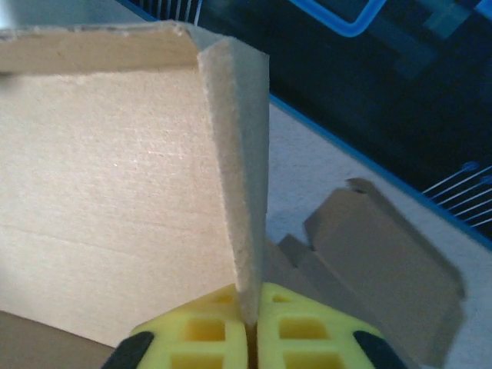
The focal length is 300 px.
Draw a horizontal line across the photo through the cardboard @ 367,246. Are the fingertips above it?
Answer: no
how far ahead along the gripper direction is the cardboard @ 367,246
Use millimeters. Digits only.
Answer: 290
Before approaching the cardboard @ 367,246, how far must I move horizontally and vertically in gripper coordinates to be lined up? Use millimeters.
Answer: 175 to the right, 200 down
